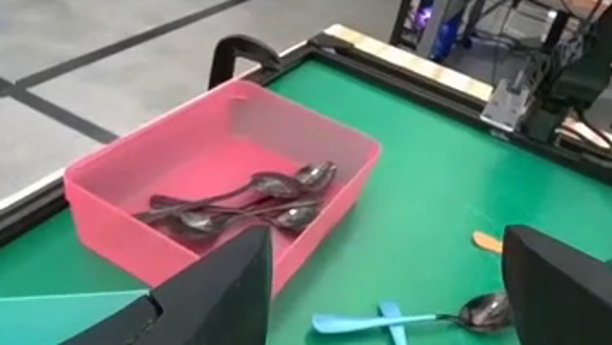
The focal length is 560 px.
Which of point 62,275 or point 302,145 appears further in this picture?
point 302,145

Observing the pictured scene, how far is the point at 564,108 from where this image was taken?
733 mm

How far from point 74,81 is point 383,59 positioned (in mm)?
1582

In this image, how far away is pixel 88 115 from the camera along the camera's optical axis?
1955 mm

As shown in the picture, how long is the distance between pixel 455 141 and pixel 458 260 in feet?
0.762

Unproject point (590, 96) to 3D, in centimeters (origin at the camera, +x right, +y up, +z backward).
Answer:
(37.6, 9.9, -70.7)

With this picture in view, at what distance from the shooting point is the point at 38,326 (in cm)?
35.3

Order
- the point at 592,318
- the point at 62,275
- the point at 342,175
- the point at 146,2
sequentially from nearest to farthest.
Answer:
the point at 592,318
the point at 62,275
the point at 342,175
the point at 146,2

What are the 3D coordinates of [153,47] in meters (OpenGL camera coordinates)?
(-0.667, 0.551, -2.459)

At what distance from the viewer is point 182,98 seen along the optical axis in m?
2.171

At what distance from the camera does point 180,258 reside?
0.400 meters

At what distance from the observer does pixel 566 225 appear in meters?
0.630

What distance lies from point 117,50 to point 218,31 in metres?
0.529

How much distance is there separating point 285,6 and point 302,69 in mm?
2474

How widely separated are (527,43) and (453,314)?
285.7cm

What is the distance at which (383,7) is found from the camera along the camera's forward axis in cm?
345.1

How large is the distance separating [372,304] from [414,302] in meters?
0.039

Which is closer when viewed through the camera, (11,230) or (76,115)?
(11,230)

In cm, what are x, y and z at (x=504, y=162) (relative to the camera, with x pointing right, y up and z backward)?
(26.3, 1.4, -71.9)

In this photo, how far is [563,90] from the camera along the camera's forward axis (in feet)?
2.339

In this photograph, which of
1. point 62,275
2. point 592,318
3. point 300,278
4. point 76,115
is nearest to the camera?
point 592,318

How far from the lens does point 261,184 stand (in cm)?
55.1

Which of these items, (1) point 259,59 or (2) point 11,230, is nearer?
(2) point 11,230
